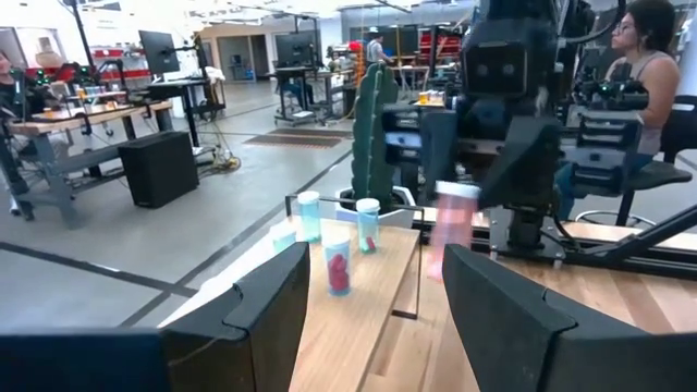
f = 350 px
**how much to nudge the hand left or right for the pink bottle
Tell me briefly.**
Best guess: 5.4 cm right.

**Given the gripper's current pointing direction, how far ahead of the fingertips is the pink bottle? Tell me briefly.**
10.2 cm in the pointing direction.

